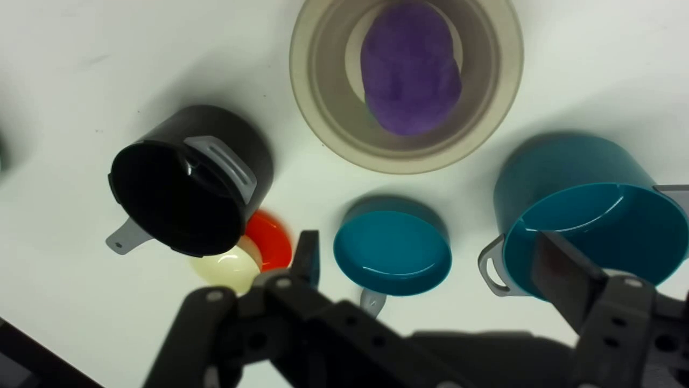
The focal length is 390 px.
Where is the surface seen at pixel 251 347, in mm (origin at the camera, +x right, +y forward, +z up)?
(-28, 115, -44)

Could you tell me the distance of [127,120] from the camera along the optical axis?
15.04 inches

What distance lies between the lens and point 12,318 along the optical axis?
0.67 metres

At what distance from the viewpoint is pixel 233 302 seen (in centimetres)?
10.8

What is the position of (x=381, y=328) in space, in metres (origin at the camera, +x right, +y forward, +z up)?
(0.008, 0.090, -0.030)

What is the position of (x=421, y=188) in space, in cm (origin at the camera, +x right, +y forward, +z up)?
(7.0, 37.1, 0.7)

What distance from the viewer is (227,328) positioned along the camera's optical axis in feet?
0.33

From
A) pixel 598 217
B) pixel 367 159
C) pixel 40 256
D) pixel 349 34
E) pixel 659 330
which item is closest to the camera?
pixel 659 330

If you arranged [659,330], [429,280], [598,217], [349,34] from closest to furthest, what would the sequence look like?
[659,330] → [349,34] → [598,217] → [429,280]

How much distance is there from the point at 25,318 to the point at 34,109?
18.04 inches

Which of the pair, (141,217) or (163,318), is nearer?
(141,217)

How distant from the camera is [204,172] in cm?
37.7

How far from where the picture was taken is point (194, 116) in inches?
12.98

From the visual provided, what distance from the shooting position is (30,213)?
0.49 meters

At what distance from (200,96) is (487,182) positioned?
268mm

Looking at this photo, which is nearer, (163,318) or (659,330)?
(659,330)

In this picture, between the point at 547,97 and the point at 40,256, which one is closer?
the point at 547,97

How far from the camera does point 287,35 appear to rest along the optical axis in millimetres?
308

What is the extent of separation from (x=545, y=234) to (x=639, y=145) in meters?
0.23

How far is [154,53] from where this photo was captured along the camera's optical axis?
1.101 ft

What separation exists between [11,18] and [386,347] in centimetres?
43.2

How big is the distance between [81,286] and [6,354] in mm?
2571

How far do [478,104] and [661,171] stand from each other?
171 mm
